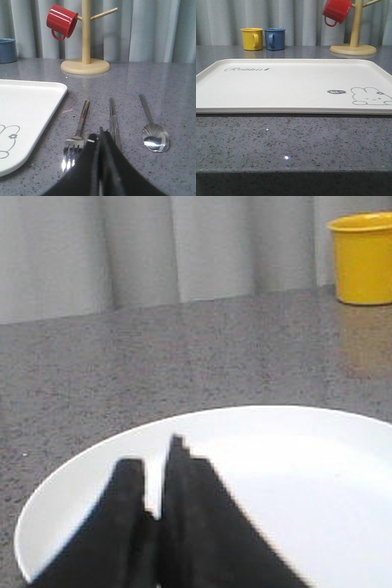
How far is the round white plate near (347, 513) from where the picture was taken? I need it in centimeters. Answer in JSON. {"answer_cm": 32.7}
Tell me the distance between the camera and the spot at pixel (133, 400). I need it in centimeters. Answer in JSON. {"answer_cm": 48.7}
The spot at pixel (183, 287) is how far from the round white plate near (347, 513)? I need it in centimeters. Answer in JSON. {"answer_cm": 42.6}
